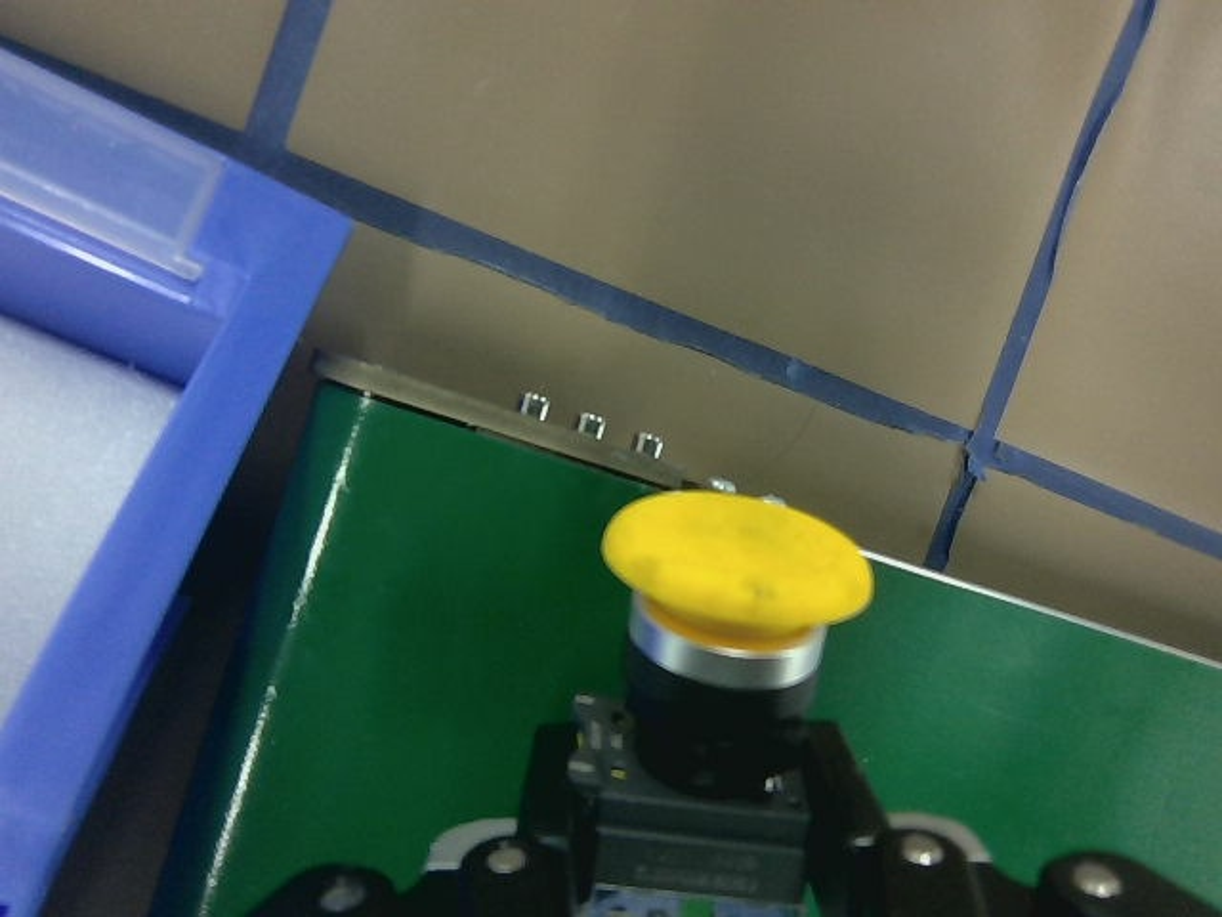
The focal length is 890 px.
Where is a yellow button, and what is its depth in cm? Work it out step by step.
Location: (736, 572)
Endpoints: (604, 544), (870, 597)
Apparent size = √((870 − 604)² + (597 − 544)²) = 271 px
Actual size ≈ 4.4 cm
Depth = focal length × actual size ÷ apparent size = 890 × 4.4 ÷ 271 = 14.5 cm
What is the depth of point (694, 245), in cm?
26.9
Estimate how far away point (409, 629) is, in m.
0.184
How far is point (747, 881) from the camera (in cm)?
13.5
